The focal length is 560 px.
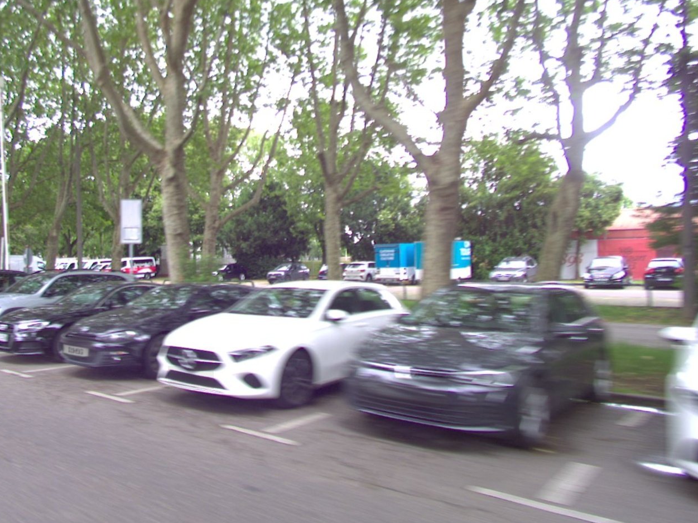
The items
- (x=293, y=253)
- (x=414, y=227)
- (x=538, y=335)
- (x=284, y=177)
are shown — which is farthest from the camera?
(x=293, y=253)

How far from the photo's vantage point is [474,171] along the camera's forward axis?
128 feet

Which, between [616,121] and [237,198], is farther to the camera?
[237,198]

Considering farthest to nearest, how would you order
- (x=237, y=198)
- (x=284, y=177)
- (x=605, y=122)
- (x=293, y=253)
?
(x=237, y=198) → (x=293, y=253) → (x=284, y=177) → (x=605, y=122)

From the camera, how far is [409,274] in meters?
36.5

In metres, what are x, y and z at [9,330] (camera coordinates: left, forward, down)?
(5.73, 8.71, 1.15)

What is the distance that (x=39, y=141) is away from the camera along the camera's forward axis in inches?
1659

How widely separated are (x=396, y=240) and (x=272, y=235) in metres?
11.7

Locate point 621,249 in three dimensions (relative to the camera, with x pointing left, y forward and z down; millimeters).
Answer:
(-16378, 36932, -729)

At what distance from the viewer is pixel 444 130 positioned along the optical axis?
10.4m

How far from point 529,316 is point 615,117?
1306 cm

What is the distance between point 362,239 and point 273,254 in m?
9.14

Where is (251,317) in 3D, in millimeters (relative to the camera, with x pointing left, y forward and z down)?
(1224, 6838, 681)

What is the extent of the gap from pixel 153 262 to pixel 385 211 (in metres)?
28.6

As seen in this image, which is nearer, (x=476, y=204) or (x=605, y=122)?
(x=605, y=122)

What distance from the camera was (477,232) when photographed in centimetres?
3870

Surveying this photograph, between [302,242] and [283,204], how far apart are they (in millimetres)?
4625

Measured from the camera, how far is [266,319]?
263 inches

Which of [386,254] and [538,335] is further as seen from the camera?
[386,254]

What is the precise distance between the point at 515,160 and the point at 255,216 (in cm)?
2842

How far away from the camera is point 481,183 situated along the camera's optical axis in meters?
38.7

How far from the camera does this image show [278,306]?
849cm

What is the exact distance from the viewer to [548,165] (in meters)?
23.4
